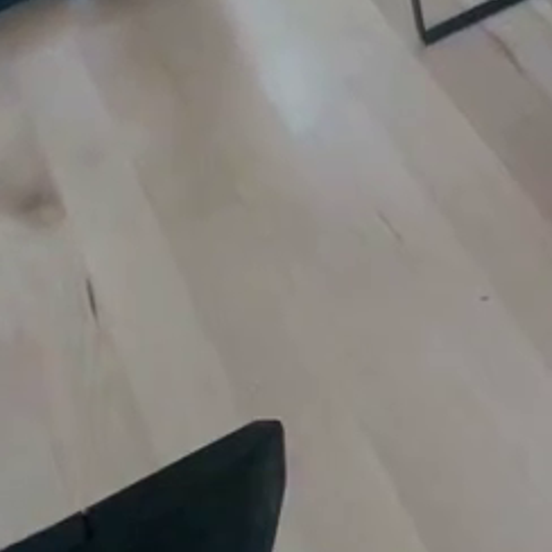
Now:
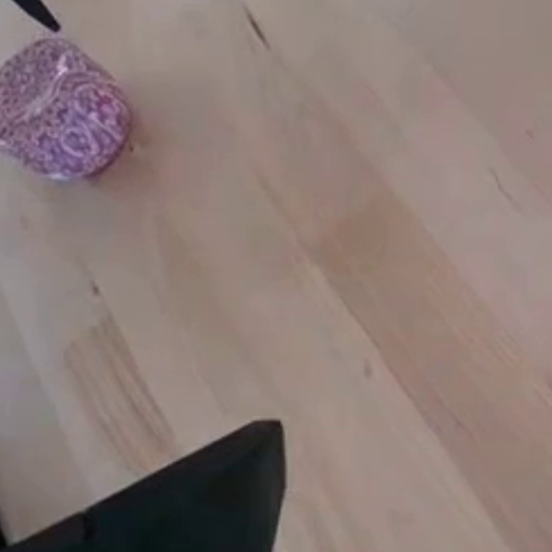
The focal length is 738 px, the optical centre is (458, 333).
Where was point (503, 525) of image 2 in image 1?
out of view
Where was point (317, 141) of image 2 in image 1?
[114, 424]
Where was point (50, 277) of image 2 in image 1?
out of view
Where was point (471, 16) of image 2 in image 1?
[274, 337]
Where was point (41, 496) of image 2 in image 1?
out of view
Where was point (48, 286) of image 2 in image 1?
out of view
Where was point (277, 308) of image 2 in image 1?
out of view
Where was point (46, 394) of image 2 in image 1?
out of view
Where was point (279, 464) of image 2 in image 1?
on the gripper
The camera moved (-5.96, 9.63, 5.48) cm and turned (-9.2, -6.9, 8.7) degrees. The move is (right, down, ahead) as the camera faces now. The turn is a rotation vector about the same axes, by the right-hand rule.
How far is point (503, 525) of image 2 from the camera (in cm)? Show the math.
Match in image 1: out of view, so can't triangulate
Estimated depth ≈ 26.9 cm
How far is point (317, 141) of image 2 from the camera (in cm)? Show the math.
Match in image 1: (114, 424)
Lens distortion: small
With the camera's turn undone = (114, 424) rotated by (9.2, 6.9, -8.7) degrees = (228, 345)
Shift in y = 345 - 141 = 204 px
Pixels from centre = 345 - 333 = 12 px
Depth = (focal length · move down - pixels from centre · move ahead) / shift = (738 · 9.63 - 12 · 5.48) / 204 = (7106.94 - 65.76) / 204 = 7041.18 / 204 = 34.5 cm
